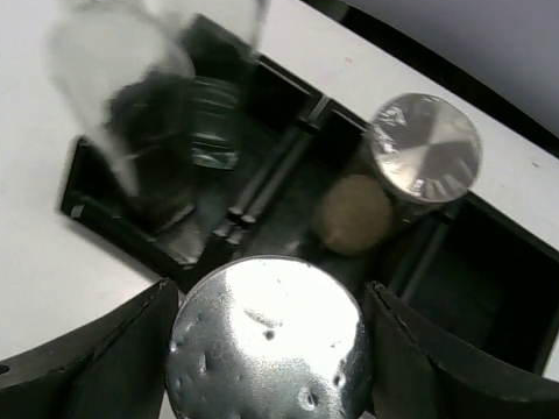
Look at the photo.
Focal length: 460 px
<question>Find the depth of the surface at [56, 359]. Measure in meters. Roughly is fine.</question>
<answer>0.08 m or so.</answer>
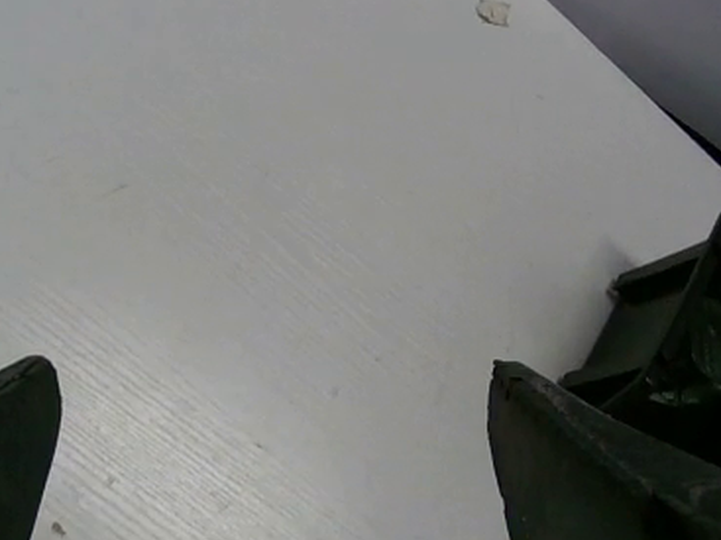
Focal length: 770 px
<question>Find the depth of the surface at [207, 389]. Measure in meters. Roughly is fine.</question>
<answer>0.38 m or so.</answer>
